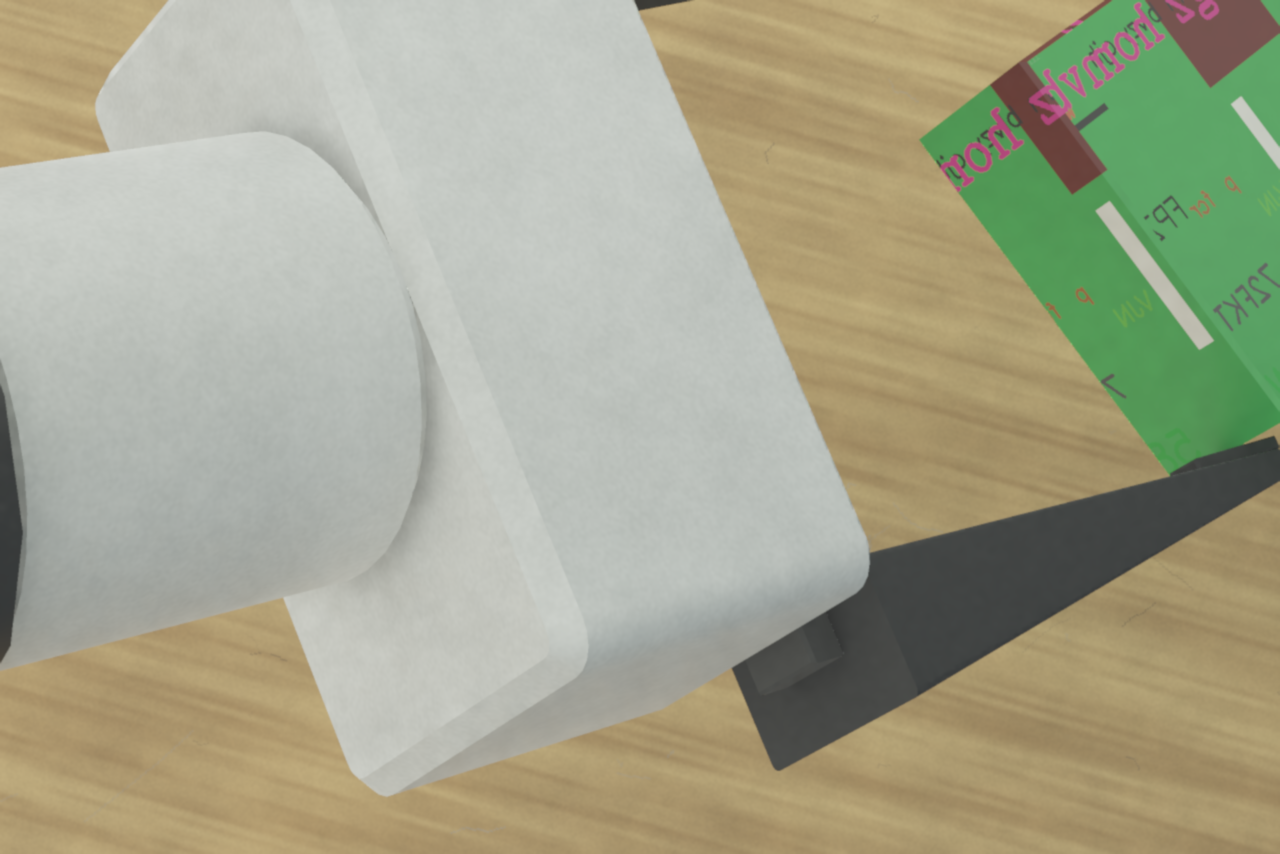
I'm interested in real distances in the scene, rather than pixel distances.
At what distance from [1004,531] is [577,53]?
0.304 feet

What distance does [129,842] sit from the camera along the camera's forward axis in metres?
0.610

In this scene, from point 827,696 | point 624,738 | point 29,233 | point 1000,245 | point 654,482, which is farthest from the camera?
point 624,738

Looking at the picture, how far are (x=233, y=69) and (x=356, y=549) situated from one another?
0.066 m

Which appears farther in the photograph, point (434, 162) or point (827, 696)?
point (827, 696)

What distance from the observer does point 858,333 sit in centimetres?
62.7

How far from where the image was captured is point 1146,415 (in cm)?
48.2

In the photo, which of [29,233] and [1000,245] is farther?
[1000,245]

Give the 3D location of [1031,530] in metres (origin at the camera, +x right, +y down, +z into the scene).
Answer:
(0.056, 0.015, 0.427)

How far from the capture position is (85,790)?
2.007 feet

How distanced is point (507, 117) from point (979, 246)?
0.865ft

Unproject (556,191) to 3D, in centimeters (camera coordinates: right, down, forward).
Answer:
(-1.1, -3.0, 38.1)

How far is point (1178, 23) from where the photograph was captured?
0.489 metres

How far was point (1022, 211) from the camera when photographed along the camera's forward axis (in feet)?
1.570

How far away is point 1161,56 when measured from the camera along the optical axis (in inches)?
19.02

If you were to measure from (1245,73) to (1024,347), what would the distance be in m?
0.141

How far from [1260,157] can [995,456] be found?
148mm

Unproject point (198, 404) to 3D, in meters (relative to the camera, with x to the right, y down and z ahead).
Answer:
(-0.051, -0.003, 0.343)

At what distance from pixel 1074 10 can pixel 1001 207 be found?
17.1 cm

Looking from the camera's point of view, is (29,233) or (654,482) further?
(654,482)

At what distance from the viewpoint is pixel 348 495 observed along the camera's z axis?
361 millimetres

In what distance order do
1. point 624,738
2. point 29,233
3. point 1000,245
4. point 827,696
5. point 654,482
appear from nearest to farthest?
point 29,233 < point 654,482 < point 827,696 < point 1000,245 < point 624,738

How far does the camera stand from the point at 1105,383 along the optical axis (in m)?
0.484
